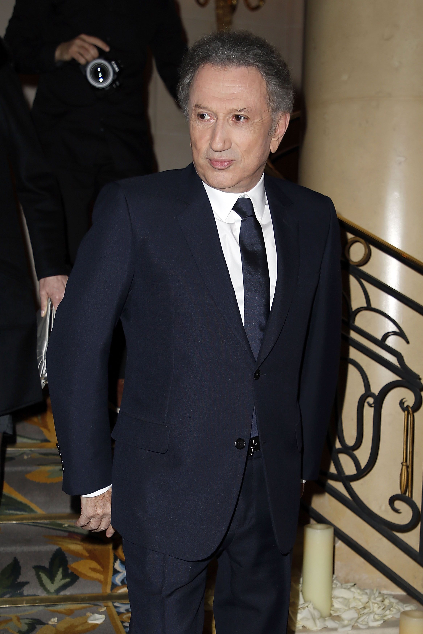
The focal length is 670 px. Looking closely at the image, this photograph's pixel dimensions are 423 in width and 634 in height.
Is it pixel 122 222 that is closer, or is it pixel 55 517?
pixel 122 222

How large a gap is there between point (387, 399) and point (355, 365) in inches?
6.5

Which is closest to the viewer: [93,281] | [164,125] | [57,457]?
[93,281]

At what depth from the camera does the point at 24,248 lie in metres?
2.12

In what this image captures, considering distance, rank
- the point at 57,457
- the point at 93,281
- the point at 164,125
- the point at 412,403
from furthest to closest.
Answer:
the point at 164,125 > the point at 57,457 > the point at 412,403 > the point at 93,281

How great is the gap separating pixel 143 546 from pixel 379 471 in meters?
1.37

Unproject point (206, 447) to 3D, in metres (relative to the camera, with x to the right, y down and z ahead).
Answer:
(-0.01, 0.25, 1.29)

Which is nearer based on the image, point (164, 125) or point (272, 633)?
point (272, 633)

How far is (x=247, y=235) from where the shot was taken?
4.45 ft

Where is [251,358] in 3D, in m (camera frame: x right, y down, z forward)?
(0.08, 0.08, 1.30)

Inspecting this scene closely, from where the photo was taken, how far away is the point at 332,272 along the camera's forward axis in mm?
1547

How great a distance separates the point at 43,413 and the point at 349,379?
56.3 inches

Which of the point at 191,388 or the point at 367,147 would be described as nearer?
the point at 191,388

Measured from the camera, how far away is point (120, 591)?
226 centimetres

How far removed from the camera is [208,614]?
2.20 meters

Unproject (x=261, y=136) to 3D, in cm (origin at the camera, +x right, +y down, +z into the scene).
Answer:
(10, -37, 135)

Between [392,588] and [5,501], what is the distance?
1499mm

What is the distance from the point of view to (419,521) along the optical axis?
232cm

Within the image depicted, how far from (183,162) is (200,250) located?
3628 millimetres

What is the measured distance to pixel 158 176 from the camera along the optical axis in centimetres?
140

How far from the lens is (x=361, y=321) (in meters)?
2.43

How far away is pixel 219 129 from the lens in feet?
4.26

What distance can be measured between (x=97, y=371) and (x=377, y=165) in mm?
1508
